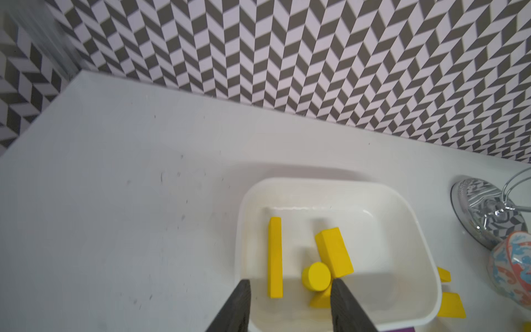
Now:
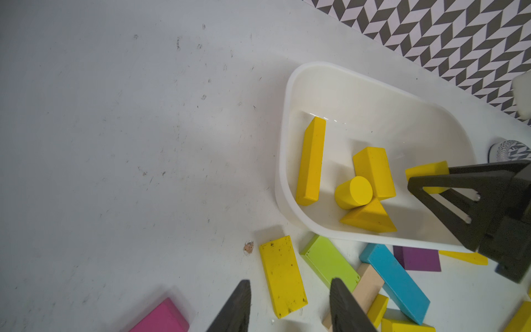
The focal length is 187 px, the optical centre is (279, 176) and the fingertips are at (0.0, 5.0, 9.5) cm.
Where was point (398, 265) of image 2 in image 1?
out of view
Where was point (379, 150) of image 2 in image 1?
[334, 230]
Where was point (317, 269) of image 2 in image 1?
out of view
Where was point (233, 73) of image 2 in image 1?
[206, 188]
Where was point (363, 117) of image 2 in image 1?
[318, 201]
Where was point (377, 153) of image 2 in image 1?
[332, 235]
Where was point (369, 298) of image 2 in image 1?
out of view
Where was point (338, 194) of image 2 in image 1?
[303, 279]
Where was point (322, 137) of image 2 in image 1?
[279, 235]
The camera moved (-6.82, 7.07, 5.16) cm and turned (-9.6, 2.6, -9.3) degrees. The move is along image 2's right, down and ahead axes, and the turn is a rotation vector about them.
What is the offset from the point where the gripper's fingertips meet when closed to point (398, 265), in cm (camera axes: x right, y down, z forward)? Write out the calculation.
Same point in image 1: out of view, so can't triangulate
Depth ≈ 21.9 cm
Right of the camera ≈ 13.9 cm
Down from the camera ≈ 9.7 cm
Offset = (right, down, depth) - fingertips = (13.9, 9.7, 21.9) - (0.0, 5.0, 9.5) = (13.9, 4.7, 12.4) cm
Between the fingers? no
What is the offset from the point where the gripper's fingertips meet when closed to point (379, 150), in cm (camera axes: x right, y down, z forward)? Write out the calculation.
Same point in image 1: (334, 230)
Lens distortion: small
Without the rotation = (334, 230) rotated by (9.6, -2.6, 9.3) degrees = (317, 204)
Parallax in x = 317 - 379 = -62 px
Pixels from centre = 317 - 279 = 38 px
Depth = (focal length × move right - pixels from centre × move ahead) / parallax = (187 × (-6.82) - 38 × 5.16) / (-62) = (-1275.34 - 196.08) / (-62) = -1471.42 / (-62) = 23.7 cm
Right of the camera = (x - centre x) × depth / focal length = (379 - 279) × 23.7 / 187 = 12.7 cm
Down from the camera = (y - centre y) × depth / focal length = (150 - 176) × 23.7 / 187 = -3.3 cm
Offset = (right, down, depth) - fingertips = (12.7, -3.3, 23.7) - (0.0, 5.0, 9.5) = (12.7, -8.3, 14.2) cm
Between the fingers? no
